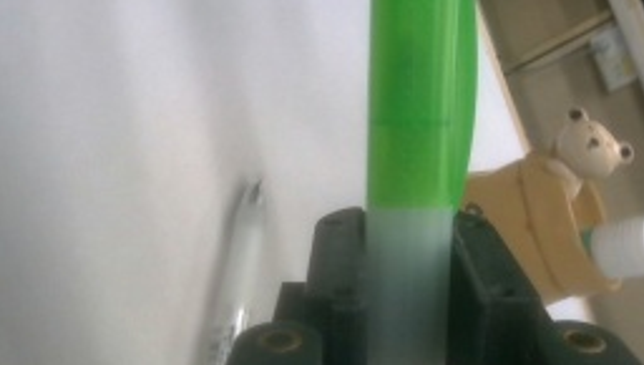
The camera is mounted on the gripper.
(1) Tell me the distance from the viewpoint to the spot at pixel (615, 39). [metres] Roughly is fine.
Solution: The z-distance from the camera to the spot at pixel (615, 39) is 1.51 m.
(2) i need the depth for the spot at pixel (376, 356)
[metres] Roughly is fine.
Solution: The z-distance from the camera to the spot at pixel (376, 356) is 0.08 m.
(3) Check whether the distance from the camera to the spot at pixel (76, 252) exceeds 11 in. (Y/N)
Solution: N
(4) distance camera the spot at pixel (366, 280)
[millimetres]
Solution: The range from the camera to the spot at pixel (366, 280) is 84 mm.
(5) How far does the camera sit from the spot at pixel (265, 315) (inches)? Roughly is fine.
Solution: The spot at pixel (265, 315) has a depth from the camera of 7 in.
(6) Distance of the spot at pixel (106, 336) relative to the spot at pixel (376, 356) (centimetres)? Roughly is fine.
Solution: Measured point to point, the spot at pixel (376, 356) and the spot at pixel (106, 336) are 9 cm apart.
